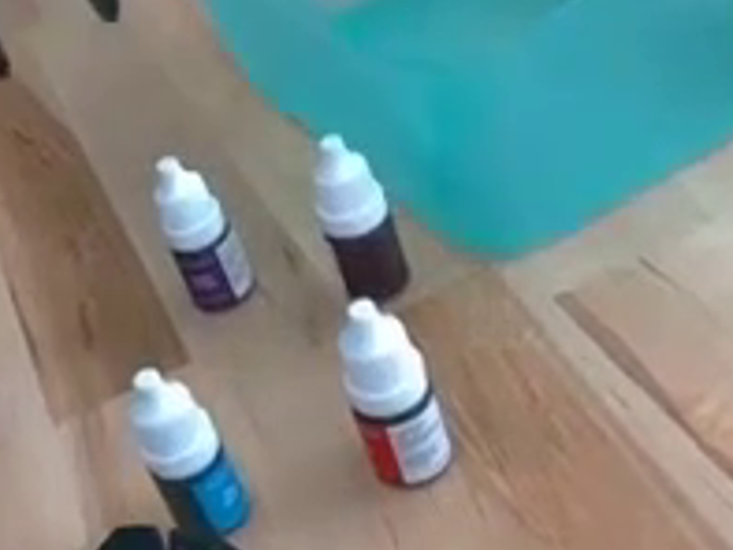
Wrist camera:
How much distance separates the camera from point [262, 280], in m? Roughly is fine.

0.36 meters

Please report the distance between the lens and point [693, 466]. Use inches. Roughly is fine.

11 inches

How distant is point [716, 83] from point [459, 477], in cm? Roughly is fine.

13 centimeters

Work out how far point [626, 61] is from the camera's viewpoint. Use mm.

321 millimeters

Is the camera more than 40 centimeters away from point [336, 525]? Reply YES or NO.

NO

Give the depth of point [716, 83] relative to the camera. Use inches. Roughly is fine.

13 inches

